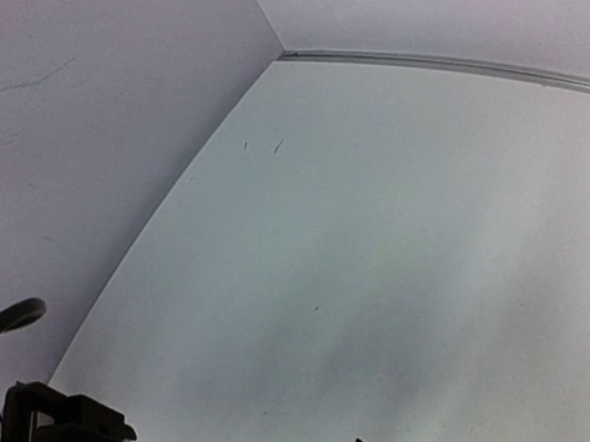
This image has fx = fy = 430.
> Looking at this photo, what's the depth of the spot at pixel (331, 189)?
51.2 centimeters
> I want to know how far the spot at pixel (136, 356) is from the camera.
50.3 centimeters
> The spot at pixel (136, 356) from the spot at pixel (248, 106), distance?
42.6 centimeters
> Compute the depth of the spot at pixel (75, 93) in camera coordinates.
53.0 centimeters
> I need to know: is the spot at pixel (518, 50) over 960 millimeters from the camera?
No
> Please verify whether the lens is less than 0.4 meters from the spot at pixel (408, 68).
No
